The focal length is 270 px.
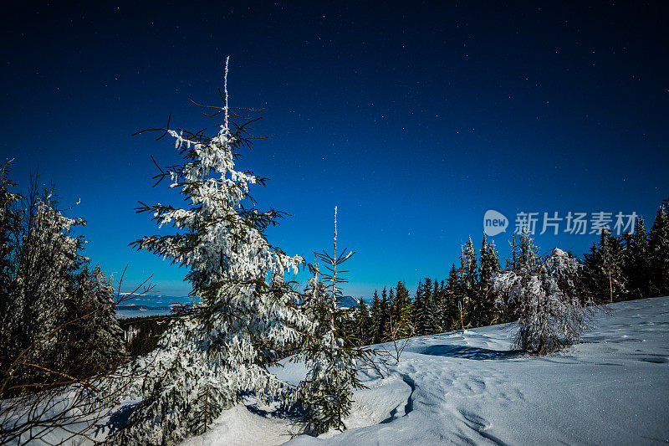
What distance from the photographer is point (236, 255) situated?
5.30 meters

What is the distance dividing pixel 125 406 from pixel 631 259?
47.0 meters

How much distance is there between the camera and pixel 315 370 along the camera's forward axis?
18.5 feet

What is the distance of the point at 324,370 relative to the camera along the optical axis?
18.1 feet

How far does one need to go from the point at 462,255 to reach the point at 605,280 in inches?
558

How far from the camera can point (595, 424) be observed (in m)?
4.07

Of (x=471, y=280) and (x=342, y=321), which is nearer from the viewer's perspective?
(x=342, y=321)

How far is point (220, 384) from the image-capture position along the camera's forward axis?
497 cm

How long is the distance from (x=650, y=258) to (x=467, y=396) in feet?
122

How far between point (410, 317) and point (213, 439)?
3654 cm

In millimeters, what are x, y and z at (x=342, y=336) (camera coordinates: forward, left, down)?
(5918, -177, 2539)

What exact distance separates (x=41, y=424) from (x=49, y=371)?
22.7 inches

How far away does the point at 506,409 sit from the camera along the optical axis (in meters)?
5.02

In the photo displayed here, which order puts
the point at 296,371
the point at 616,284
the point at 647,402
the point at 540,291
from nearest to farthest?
the point at 647,402
the point at 540,291
the point at 296,371
the point at 616,284

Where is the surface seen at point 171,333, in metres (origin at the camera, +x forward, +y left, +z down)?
(4.90, 3.02, 2.04)

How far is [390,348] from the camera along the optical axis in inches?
690

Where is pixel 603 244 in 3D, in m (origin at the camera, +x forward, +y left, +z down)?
(32.19, -32.64, 2.64)

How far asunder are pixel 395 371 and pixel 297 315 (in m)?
5.99

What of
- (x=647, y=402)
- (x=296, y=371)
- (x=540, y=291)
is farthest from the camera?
(x=296, y=371)

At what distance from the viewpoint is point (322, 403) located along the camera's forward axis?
17.7ft

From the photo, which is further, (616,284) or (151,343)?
(616,284)

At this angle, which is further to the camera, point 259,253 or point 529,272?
point 529,272

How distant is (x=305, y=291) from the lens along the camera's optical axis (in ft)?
20.0
